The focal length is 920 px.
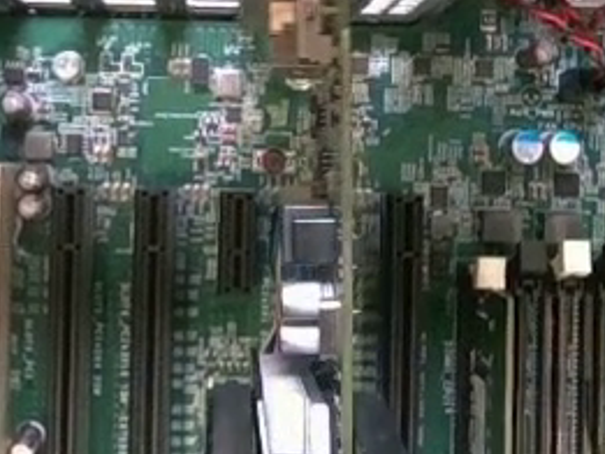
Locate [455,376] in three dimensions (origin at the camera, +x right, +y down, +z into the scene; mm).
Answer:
(38, 37, 236)

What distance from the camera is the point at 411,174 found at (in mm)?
232

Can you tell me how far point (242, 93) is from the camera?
225mm

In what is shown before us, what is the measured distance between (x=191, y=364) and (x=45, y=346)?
3.6cm

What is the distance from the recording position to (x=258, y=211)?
0.726 ft

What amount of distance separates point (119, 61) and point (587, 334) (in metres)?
0.14

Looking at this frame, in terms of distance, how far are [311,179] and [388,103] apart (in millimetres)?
27

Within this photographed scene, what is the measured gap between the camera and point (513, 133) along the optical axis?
0.23 meters

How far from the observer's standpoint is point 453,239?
0.23m

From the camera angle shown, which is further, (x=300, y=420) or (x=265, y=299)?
(x=265, y=299)

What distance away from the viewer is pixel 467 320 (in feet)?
0.77

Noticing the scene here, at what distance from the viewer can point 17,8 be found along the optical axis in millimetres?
214

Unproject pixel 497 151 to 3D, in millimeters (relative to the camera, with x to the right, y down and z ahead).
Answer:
(48, -19, 233)

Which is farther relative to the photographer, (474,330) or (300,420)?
(474,330)

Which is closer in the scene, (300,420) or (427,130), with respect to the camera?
(300,420)

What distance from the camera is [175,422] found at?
0.23 meters

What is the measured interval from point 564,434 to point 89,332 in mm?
121
